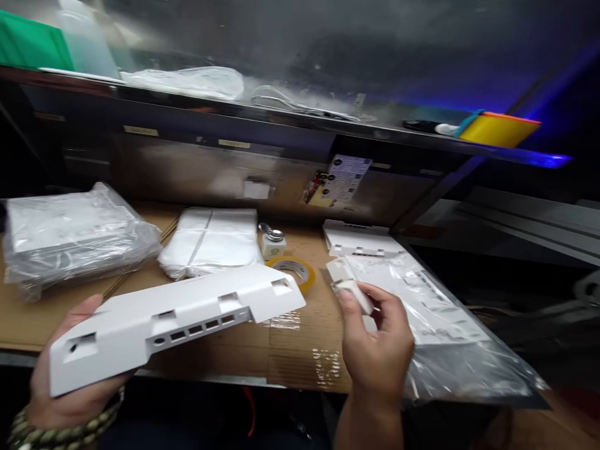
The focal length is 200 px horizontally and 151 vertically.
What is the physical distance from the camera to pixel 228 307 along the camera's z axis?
0.655 feet

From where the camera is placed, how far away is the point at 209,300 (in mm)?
196

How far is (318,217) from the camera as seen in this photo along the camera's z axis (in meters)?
0.691

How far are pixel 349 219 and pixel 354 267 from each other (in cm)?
29.8

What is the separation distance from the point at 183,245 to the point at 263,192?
0.281 m

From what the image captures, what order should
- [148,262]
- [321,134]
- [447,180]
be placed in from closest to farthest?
[148,262] < [321,134] < [447,180]

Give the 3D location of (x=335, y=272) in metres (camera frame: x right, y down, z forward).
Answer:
(0.079, 0.144, 0.468)

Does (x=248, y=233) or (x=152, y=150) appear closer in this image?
(x=248, y=233)

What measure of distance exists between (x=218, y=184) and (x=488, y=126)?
0.681 metres

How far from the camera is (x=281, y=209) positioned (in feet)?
2.161

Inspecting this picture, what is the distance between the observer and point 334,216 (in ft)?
2.335

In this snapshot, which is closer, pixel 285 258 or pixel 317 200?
pixel 285 258

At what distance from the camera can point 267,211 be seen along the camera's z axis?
0.642 metres

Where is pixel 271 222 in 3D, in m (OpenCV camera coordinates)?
(-0.094, -0.013, 0.623)

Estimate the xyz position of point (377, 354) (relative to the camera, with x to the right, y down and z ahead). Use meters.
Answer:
(0.070, 0.159, 0.192)

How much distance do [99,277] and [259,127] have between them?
0.574m

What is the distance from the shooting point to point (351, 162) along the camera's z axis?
20.69 inches

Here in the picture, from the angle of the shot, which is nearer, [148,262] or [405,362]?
[405,362]

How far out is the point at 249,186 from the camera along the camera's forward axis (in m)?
0.544

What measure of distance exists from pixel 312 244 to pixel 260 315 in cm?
40.6

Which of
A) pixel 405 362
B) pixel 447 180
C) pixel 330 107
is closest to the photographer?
pixel 405 362

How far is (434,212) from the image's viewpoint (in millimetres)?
867

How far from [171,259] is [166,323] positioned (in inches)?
9.85
